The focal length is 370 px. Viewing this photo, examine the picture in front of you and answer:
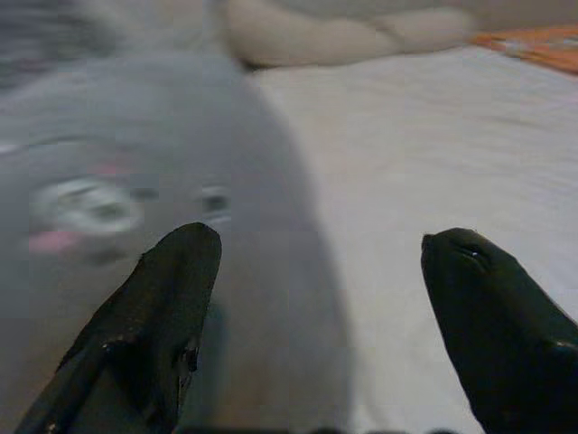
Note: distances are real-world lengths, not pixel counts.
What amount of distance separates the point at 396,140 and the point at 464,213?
0.682ft

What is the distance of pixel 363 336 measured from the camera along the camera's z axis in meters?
0.283

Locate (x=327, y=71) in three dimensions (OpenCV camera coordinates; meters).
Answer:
(0.089, -0.371, 0.937)

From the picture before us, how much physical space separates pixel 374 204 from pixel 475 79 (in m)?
0.565

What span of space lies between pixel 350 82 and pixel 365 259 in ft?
2.003

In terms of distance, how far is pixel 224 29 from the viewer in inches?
37.17

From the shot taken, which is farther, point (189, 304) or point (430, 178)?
point (430, 178)

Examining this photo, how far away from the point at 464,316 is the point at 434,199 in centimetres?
38.0

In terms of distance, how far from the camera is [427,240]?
0.330ft

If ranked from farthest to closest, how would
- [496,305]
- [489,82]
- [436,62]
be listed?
[436,62]
[489,82]
[496,305]

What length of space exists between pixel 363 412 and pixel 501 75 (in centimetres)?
83.8

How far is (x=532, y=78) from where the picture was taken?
0.786 m

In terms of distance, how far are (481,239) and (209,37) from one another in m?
0.892

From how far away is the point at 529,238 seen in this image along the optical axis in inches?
14.35

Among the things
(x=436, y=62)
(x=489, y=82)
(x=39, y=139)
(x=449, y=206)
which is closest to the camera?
(x=39, y=139)

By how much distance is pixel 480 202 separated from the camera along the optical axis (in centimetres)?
42.4

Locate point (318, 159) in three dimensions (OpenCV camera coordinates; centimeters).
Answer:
(3.8, -8.5, 53.9)

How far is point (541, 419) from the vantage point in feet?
0.202

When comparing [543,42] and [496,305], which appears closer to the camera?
[496,305]

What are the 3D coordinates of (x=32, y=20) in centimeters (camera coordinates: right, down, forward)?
(-19.2, -14.6, 27.2)

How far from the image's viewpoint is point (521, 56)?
890mm

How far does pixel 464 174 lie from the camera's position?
475mm

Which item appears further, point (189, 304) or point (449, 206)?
point (449, 206)
